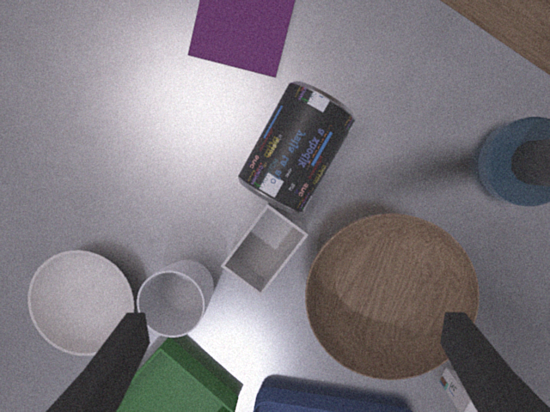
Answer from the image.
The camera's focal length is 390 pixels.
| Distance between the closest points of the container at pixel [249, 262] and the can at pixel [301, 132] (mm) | 5 mm |
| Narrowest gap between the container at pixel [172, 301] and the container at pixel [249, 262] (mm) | 27 mm |
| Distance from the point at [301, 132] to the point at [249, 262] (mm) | 164 mm |
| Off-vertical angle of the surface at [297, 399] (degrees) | 0 deg |
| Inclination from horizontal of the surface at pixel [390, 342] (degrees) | 43 deg |
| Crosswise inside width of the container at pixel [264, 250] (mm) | 45 mm |
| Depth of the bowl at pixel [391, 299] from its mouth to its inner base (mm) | 54 mm |
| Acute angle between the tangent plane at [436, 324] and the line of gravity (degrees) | 40 deg |
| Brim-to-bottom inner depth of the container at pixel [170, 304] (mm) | 57 mm |
